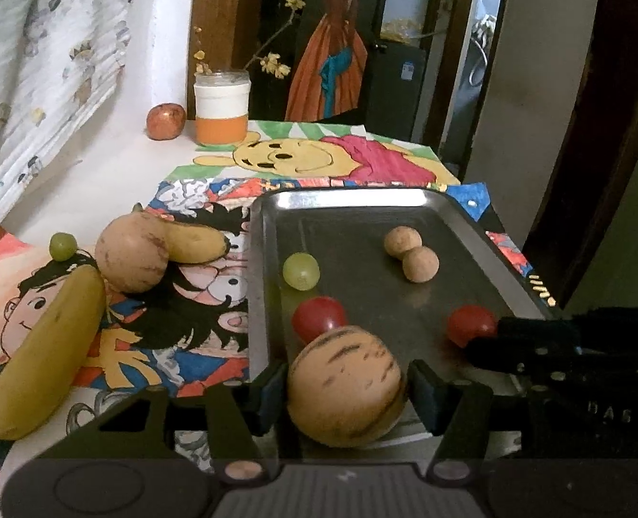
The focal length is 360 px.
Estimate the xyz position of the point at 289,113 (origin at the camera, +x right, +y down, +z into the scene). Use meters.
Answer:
(-0.086, -0.398, 0.911)

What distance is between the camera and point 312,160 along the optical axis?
1.551 feet

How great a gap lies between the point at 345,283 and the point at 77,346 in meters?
0.18

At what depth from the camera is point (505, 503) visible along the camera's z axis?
4.1cm

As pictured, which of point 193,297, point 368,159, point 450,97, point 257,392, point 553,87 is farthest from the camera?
point 450,97

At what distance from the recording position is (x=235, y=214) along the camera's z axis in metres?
0.33

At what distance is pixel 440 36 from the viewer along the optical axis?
1.96m

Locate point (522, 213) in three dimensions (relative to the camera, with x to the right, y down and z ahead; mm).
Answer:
(729, -175, 1121)

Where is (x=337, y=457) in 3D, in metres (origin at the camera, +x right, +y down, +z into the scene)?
(0.007, 0.092, 0.146)

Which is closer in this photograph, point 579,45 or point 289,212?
point 289,212

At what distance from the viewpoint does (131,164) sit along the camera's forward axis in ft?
1.38

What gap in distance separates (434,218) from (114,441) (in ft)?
1.09

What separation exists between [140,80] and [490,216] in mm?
561

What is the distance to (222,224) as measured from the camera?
12.35 inches

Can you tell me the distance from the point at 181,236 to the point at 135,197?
0.511ft

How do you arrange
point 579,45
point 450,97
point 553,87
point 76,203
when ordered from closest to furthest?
point 76,203
point 579,45
point 553,87
point 450,97

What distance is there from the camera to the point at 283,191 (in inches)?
13.60

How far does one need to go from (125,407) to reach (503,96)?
1616 mm

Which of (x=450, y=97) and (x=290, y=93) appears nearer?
(x=290, y=93)

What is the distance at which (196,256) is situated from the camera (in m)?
0.24

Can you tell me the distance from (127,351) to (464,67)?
2509 millimetres

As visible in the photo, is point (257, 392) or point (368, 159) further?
point (368, 159)

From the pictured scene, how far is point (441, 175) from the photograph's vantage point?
0.49m
